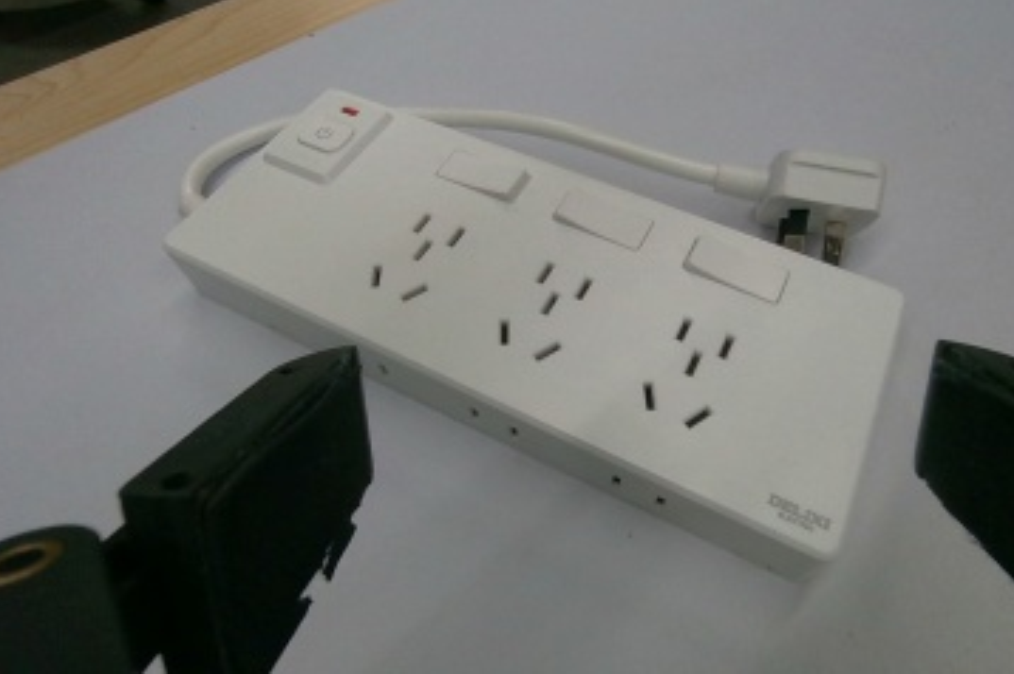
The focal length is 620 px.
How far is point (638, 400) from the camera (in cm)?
16.2
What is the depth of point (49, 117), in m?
0.29
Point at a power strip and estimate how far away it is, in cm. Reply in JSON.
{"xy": [545, 321], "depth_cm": 17.5}
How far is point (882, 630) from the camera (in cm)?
15.6
